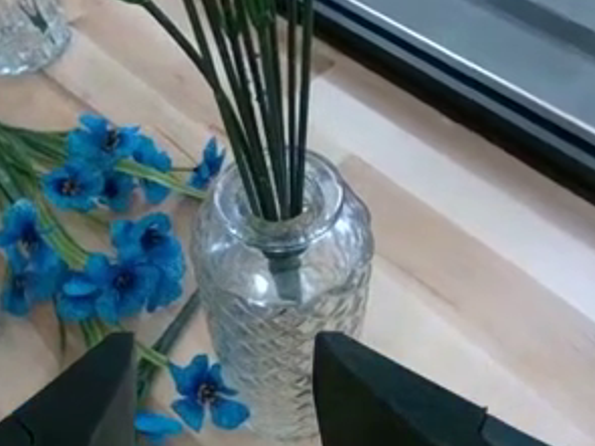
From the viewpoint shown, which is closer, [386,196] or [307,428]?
[307,428]

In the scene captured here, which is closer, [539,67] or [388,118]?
[388,118]

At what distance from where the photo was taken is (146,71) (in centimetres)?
41.0

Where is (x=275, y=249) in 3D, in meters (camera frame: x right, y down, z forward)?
(-0.007, 0.007, 0.180)

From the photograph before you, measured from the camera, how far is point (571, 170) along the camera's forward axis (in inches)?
14.00

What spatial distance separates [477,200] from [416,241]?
3.9 cm

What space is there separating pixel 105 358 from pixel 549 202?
11.87 inches

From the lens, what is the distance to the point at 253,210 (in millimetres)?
179

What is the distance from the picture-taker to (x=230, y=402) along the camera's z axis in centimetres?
25.4

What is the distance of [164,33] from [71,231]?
163 mm

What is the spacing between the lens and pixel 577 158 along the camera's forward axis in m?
0.349

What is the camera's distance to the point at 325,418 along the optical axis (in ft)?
0.330

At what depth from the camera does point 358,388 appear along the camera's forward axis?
0.287 feet

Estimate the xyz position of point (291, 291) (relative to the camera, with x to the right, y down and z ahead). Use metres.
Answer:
(-0.002, 0.019, 0.184)

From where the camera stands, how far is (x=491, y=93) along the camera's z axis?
0.379 meters

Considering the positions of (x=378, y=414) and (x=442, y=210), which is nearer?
(x=378, y=414)

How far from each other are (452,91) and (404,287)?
0.394ft

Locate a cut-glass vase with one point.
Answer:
(283, 291)
